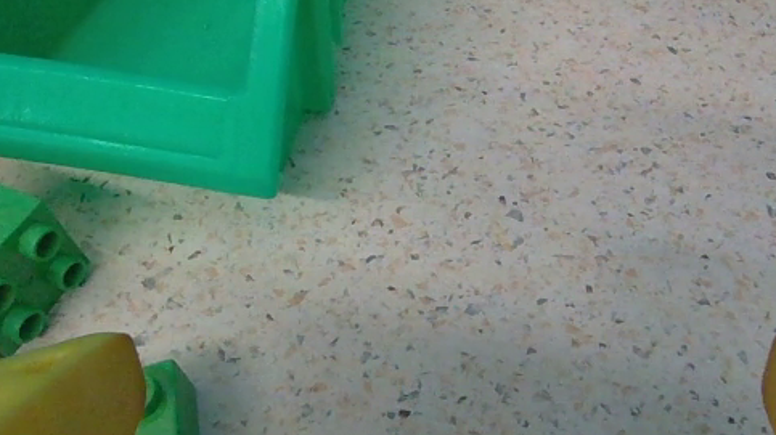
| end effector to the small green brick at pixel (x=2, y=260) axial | 0.055 m |
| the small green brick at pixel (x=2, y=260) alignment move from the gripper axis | Left by 0.110 m and down by 0.024 m |
